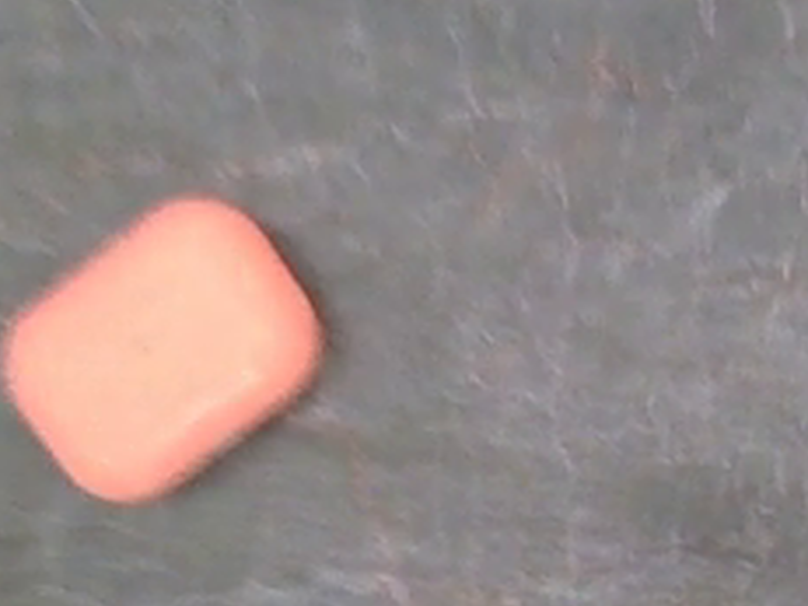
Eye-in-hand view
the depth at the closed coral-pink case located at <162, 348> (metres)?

0.263

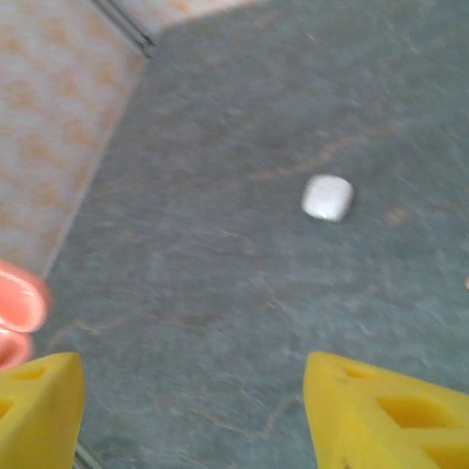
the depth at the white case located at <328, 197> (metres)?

0.404

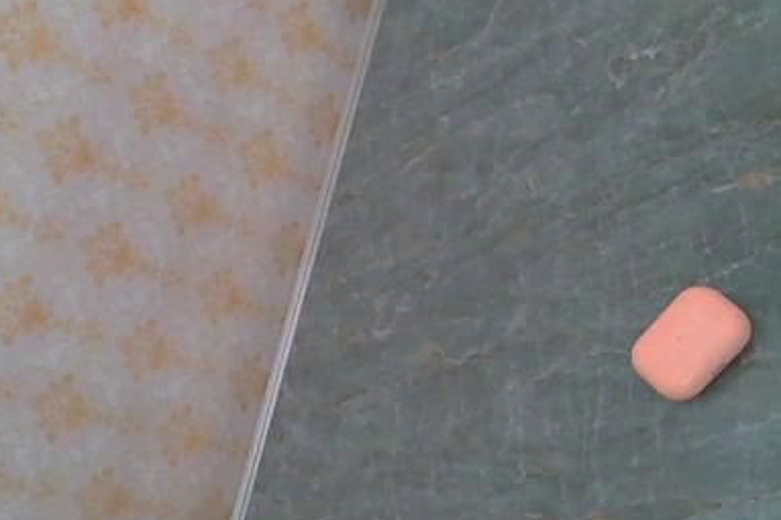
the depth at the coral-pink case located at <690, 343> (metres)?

0.420

